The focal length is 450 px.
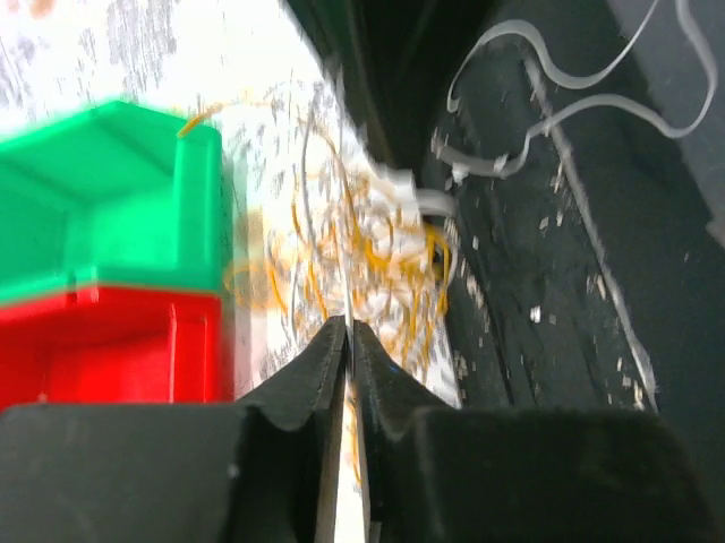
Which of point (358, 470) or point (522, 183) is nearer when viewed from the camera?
point (358, 470)

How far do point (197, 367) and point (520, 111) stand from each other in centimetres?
24.4

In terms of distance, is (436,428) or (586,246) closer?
(436,428)

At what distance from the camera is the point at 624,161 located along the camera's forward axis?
0.791 feet

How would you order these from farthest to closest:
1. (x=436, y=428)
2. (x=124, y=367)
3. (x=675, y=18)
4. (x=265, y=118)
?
(x=265, y=118), (x=124, y=367), (x=675, y=18), (x=436, y=428)

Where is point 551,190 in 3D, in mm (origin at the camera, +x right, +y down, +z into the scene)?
(113, -48, 252)

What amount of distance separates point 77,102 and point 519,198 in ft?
1.306

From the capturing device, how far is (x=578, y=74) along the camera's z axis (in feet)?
0.861

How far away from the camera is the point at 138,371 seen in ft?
0.993

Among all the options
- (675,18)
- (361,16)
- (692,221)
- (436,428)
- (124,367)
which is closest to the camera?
(436,428)

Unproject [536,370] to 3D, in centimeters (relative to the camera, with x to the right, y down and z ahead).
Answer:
(9.6, 5.0, 23.3)

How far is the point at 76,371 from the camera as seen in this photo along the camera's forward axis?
0.319 m

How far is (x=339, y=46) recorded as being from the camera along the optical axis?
119mm

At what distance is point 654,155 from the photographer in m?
0.237

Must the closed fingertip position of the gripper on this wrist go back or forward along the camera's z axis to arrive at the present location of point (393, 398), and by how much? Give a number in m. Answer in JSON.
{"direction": "back", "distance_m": 0.068}

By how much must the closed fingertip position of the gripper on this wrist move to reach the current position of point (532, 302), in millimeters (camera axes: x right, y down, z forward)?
(99, -3, 92)

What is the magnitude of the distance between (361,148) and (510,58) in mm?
110

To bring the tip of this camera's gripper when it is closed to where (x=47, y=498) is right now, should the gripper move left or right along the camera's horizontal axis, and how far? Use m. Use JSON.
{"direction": "left", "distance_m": 0.019}

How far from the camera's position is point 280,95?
1.082 feet

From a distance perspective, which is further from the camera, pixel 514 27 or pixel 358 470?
pixel 514 27

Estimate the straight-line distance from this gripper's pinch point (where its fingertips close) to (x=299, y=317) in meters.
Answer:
0.133

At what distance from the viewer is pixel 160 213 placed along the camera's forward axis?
33.5cm

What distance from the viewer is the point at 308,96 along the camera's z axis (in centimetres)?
32.1

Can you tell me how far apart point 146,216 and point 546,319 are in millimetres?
289

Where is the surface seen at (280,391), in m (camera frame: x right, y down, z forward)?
(-0.014, 0.022, 0.084)

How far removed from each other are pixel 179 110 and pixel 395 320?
0.833 feet
